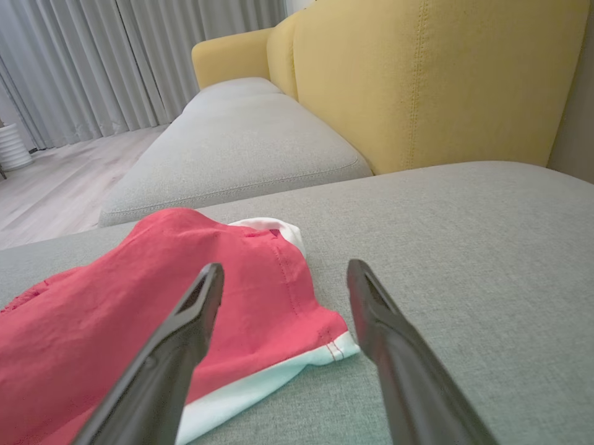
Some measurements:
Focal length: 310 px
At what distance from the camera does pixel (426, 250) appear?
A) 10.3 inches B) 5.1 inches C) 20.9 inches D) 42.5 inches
A) 10.3 inches
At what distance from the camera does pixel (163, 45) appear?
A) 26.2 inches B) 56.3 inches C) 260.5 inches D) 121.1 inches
D) 121.1 inches
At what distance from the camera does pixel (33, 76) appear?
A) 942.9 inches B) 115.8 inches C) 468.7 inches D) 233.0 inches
B) 115.8 inches
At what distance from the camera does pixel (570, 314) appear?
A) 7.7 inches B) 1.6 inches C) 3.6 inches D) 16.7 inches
A) 7.7 inches
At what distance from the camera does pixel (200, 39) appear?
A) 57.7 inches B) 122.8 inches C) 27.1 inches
B) 122.8 inches
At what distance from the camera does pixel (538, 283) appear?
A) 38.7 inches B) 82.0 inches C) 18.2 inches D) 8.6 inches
D) 8.6 inches
